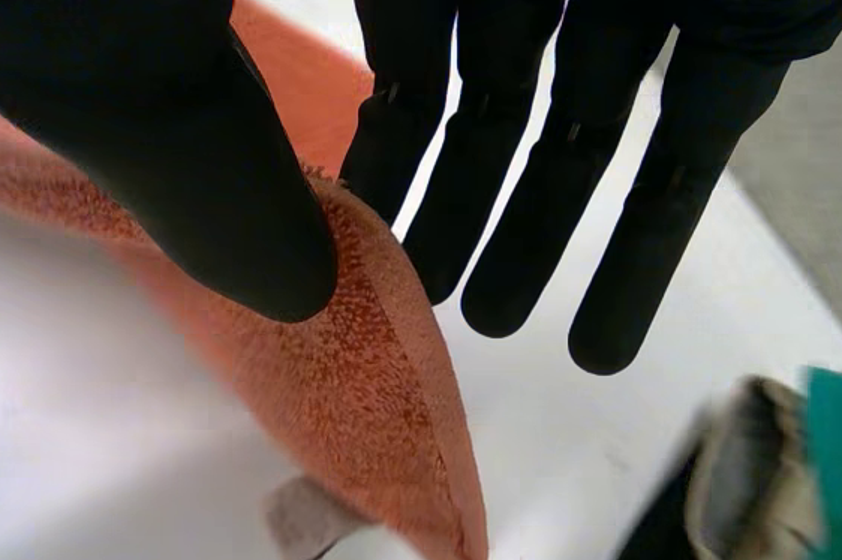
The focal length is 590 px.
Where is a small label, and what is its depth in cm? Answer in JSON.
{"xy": [307, 523], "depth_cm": 26.6}
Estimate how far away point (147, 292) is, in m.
0.266
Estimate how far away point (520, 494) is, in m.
0.319
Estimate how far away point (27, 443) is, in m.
0.233
